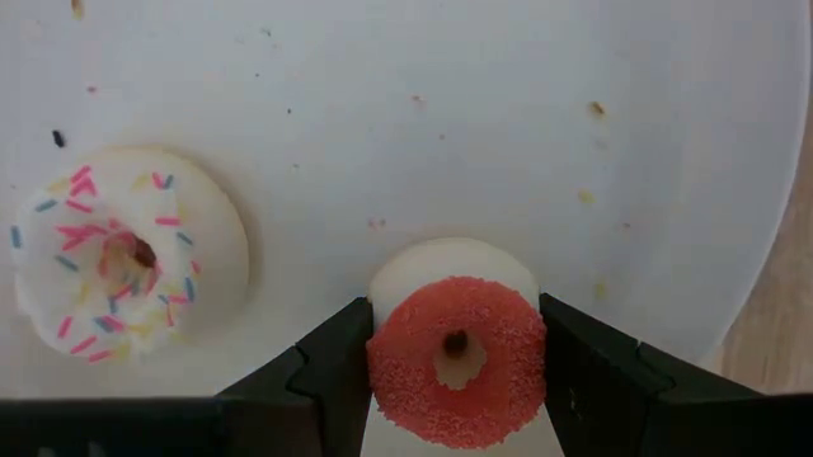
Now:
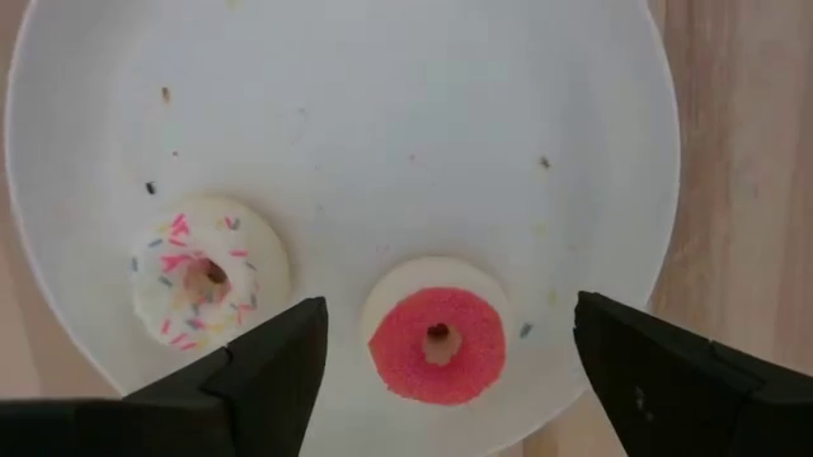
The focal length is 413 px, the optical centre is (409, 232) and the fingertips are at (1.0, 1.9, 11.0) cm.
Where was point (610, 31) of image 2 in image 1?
out of view
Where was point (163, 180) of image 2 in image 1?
[75, 127]
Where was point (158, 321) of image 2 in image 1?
[54, 320]
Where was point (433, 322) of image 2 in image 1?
[448, 328]
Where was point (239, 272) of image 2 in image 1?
[170, 248]
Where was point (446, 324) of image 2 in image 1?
[465, 331]
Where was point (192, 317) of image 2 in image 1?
[106, 315]
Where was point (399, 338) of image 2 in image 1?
[400, 351]
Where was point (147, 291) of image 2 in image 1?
[38, 276]
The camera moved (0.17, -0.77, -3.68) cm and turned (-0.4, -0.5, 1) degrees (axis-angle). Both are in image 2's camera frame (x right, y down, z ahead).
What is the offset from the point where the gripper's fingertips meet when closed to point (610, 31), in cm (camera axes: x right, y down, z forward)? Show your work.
In image 1: out of view, so can't triangulate
Depth by eye ≈ 11.4 cm
Right of the camera = (x − centre x) × depth ÷ focal length = (610 − 409) × 11.4 ÷ 413 = 5.5 cm
Down from the camera = (y − centre y) × depth ÷ focal length = (31 − 232) × 11.4 ÷ 413 = -5.5 cm
From the fingertips = (right, down, depth) − fingertips = (5.5, -5.5, 11.4) − (1.0, 1.9, 11.0) = (4.5, -7.4, 0.4) cm
Is that point where the fingertips would close? no
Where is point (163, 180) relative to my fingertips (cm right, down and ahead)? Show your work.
In image 1: (75, 127)
Lens distortion: small
Without the rotation = (75, 127) rotated by (0.4, 0.5, -1) degrees = (79, 130)
Parallax in x = 79 − 163 = -84 px
Pixels from centre = 79 − 409 = -330 px
Depth = (focal length × move right − pixels from centre × move ahead) ÷ parallax = (413 × 0.17 − (-330) × (-3.68)) ÷ (-84) = (70.21 − 1214.4) ÷ (-84) = -1144.19 ÷ (-84) = 13.6 cm
Right of the camera = (x − centre x) × depth ÷ focal length = (163 − 409) × 13.6 ÷ 413 = -8.1 cm
Down from the camera = (y − centre y) × depth ÷ focal length = (180 − 232) × 13.6 ÷ 413 = -1.7 cm
From the fingertips = (right, down, depth) − fingertips = (-8.1, -1.7, 13.6) − (1.0, 1.9, 11.0) = (-9.1, -3.6, 2.6) cm
Is that point where the fingertips would close? no
